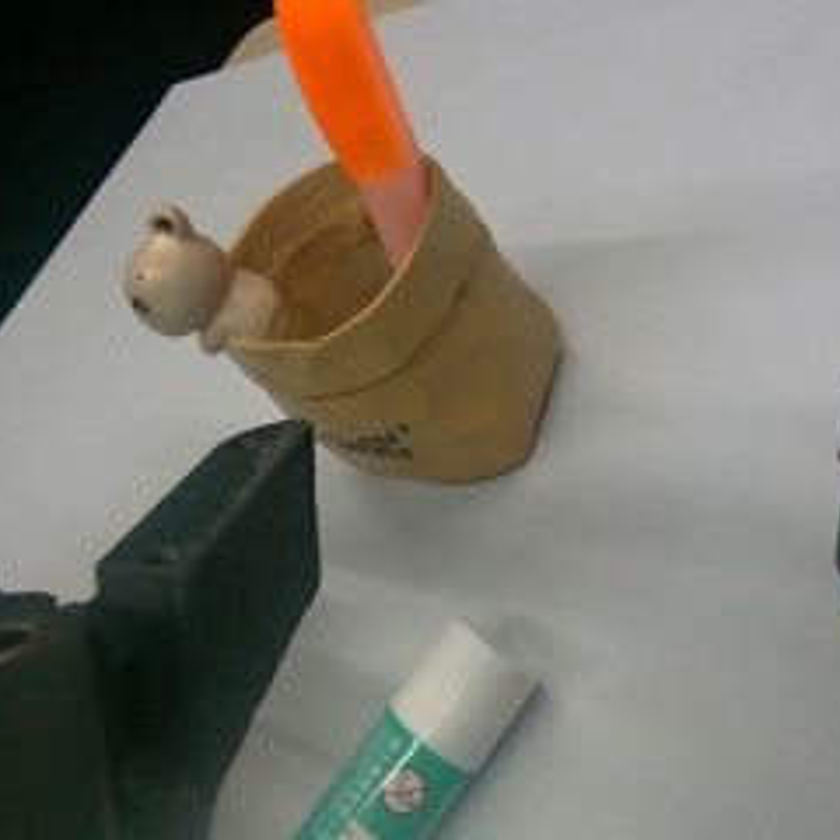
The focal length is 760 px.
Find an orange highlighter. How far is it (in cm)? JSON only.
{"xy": [327, 36], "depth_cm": 14.8}
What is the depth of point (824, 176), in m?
0.223
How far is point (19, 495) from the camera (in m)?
0.369
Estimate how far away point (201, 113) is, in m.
0.514
